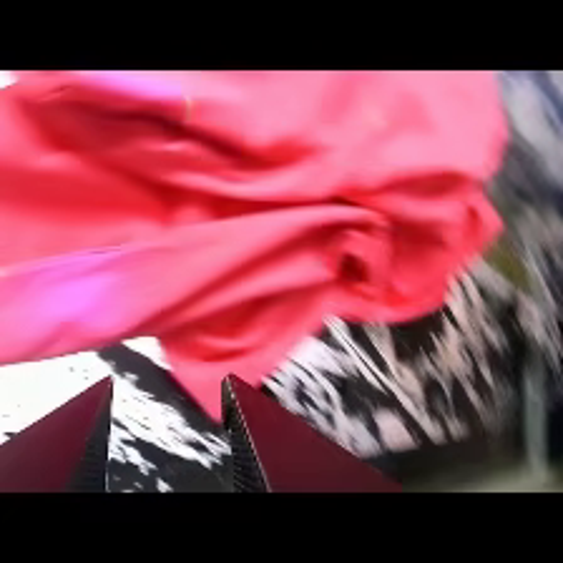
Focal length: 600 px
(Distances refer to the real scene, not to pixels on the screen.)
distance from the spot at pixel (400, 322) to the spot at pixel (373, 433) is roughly 89 mm
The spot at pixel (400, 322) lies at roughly 478 mm from the camera.
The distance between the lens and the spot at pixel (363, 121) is 426 mm.
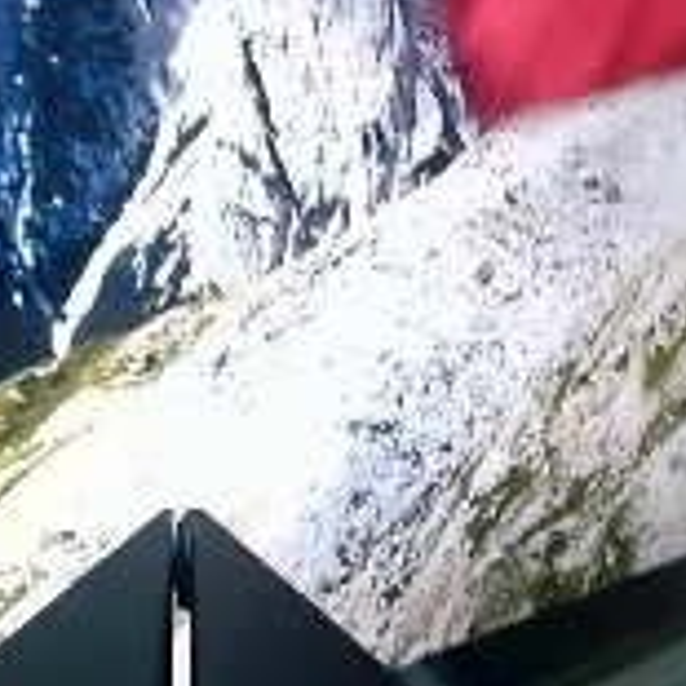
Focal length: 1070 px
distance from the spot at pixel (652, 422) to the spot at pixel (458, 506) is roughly 158 mm
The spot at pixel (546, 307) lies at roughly 527 mm from the camera.
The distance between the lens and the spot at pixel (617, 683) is 582 mm.
